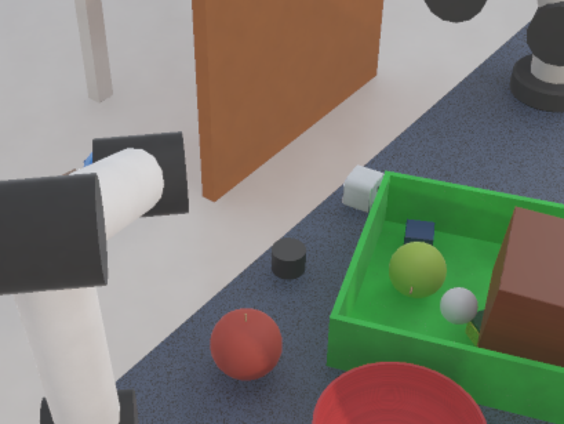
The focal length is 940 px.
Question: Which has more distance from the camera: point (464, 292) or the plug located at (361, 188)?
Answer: The plug located at (361, 188).

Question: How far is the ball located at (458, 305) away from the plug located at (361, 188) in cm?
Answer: 24.1 cm.

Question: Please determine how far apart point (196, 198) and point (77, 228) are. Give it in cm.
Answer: 213.5 cm.

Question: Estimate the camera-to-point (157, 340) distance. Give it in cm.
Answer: 223.7 cm.

